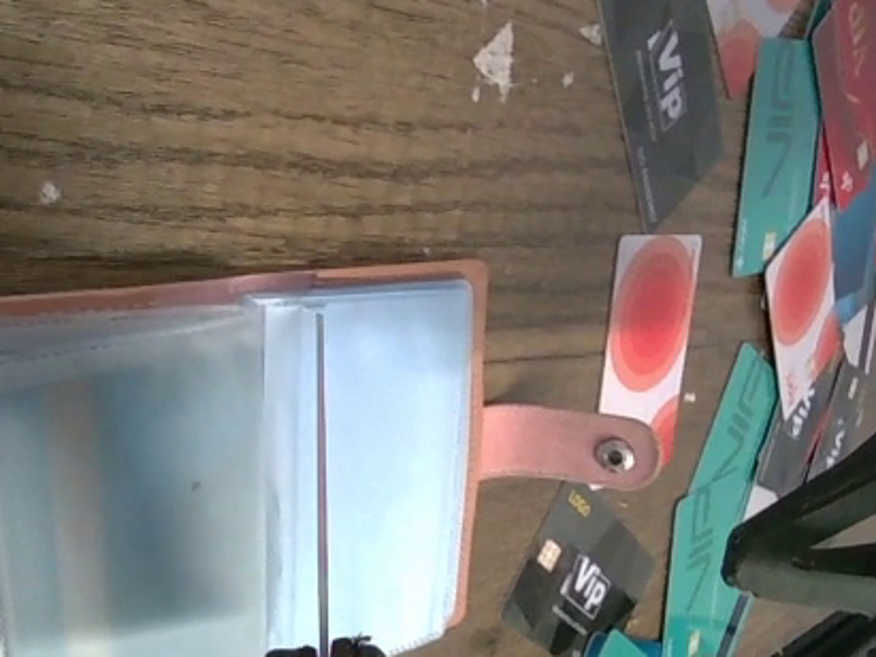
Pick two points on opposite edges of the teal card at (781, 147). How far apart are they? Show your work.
Real size ≈ 8.2 cm
Opposite edges: (768, 260), (794, 38)
Apparent size = √((794 - 768)² + (260 - 38)²) = 224 px
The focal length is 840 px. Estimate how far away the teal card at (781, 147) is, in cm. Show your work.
Distance = focal length × real size / apparent size = 840 × 8.2 / 224 = 30.7 cm
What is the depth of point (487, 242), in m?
0.221
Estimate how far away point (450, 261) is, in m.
0.214
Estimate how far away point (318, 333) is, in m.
0.178
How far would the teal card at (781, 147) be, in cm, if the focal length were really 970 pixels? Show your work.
Distance = focal length × real size / apparent size = 970 × 8.2 / 224 = 35.5 cm
